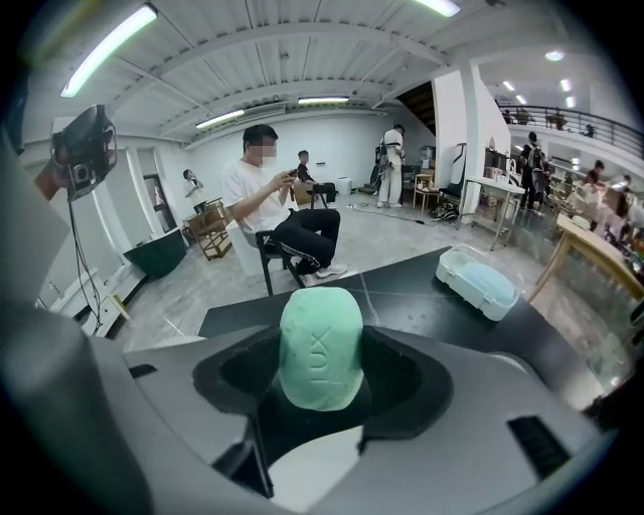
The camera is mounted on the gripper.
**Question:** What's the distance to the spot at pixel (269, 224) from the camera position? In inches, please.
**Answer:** 37.7 in.

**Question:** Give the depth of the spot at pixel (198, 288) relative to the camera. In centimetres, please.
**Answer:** 147.8 cm.

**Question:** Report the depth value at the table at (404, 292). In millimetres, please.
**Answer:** 200 mm.

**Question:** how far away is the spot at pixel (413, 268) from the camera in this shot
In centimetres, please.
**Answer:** 23.7 cm.

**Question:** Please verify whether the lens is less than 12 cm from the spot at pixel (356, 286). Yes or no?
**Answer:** No.

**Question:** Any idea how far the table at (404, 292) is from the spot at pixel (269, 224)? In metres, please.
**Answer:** 0.927 m.

